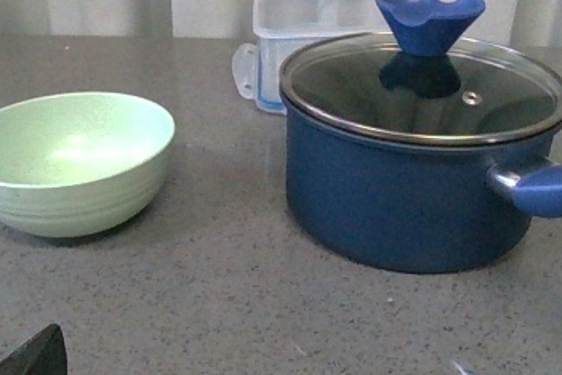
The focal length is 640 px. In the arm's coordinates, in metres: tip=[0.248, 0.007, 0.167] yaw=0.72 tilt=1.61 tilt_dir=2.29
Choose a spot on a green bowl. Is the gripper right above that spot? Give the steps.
Green bowl: pixel (64, 164)
Spot straight below the gripper: below the picture
Error right in the picture ≈ -0.150 m
Error up in the picture ≈ 0.327 m
Picture right, in the arm's axes = (cos(yaw), sin(yaw)) = (cos(0.72), sin(0.72)) = (0.752, 0.659)
Picture up, in the arm's axes = (-sin(yaw), cos(yaw)) = (-0.659, 0.752)
Move = error right × picture right + error up × picture up = -0.150 × (0.752, 0.659) + 0.327 × (-0.659, 0.752) = (-0.328, 0.147) m
Target = tip + move = (0.248, 0.007) + (-0.328, 0.147) = (-0.080, 0.154) m
Length of the move = √((-0.328)² + 0.147²) = 0.359 m
Lined up (within 0.02 m)? 0.359 ≥ 0.02, so no
